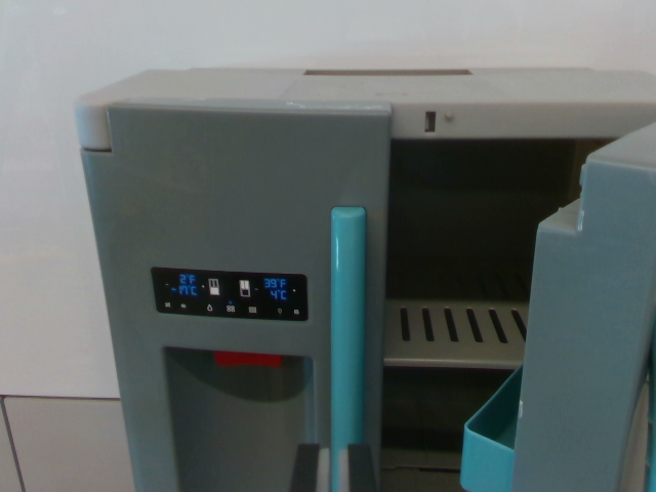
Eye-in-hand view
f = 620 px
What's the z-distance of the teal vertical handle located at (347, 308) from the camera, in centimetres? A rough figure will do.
31 cm.
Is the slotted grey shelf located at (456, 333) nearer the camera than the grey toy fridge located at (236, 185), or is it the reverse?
It's the grey toy fridge.
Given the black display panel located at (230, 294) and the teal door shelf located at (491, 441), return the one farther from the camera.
The black display panel, it's more distant.
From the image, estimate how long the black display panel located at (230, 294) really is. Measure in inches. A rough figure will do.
I'd say 3 in.
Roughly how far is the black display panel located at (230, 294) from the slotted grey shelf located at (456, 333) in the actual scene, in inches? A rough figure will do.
~7 in
